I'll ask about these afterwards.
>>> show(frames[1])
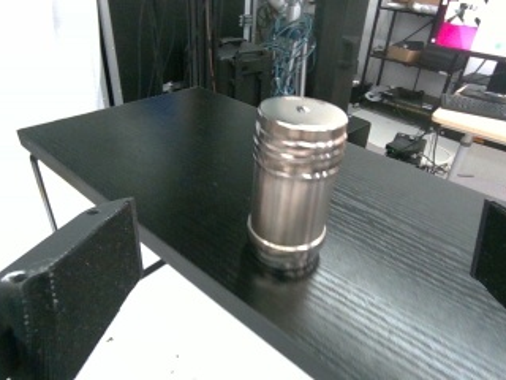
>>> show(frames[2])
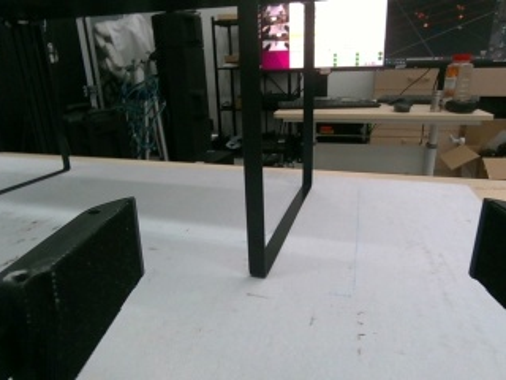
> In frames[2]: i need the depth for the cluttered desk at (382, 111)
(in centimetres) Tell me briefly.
The cluttered desk at (382, 111) sits about 130.8 cm away.
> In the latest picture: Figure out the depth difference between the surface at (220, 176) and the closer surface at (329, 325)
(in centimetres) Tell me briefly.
That's about 27.4 cm.
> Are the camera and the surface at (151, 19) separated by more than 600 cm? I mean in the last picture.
no
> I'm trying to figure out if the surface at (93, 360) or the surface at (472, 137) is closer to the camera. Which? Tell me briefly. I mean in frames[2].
Pretty sure it's the surface at (93, 360).
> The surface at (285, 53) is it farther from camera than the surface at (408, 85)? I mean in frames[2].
no
